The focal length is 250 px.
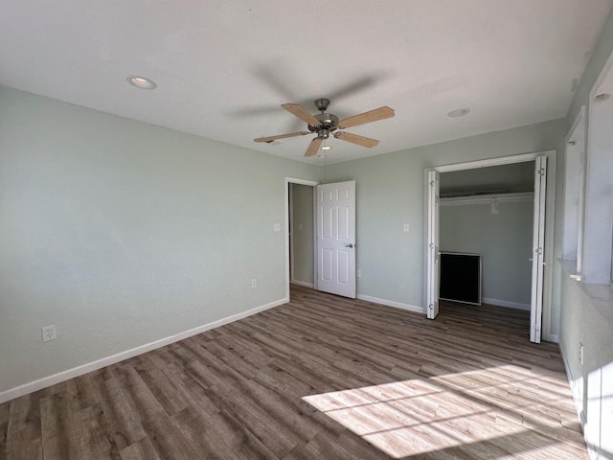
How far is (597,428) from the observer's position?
1.29 metres

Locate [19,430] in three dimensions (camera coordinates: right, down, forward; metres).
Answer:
(-1.91, 1.34, 1.67)

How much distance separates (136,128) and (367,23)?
2429 millimetres

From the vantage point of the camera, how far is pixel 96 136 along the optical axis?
7.70 feet

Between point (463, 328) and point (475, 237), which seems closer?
point (463, 328)

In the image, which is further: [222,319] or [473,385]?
[222,319]

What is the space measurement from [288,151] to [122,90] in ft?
7.07

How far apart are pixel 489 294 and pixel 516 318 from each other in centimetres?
66

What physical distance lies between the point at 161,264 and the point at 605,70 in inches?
147

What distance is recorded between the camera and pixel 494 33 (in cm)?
143

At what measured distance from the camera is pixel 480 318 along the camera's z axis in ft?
11.4

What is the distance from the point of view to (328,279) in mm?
4727

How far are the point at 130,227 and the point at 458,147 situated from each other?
402cm

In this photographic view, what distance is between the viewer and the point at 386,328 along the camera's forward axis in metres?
3.18

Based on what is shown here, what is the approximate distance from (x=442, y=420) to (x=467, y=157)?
2940mm

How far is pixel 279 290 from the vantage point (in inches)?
162

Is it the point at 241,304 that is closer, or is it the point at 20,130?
the point at 20,130

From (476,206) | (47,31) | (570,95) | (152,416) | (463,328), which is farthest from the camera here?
(476,206)

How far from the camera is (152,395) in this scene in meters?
2.00

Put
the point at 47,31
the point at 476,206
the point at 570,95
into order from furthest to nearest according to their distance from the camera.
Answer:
the point at 476,206
the point at 570,95
the point at 47,31

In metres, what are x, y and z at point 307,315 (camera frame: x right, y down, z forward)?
(0.02, 1.25, 3.65)

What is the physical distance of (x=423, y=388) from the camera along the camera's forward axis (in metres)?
2.05

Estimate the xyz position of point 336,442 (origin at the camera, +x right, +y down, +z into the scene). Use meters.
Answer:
(0.19, 1.32, 1.56)
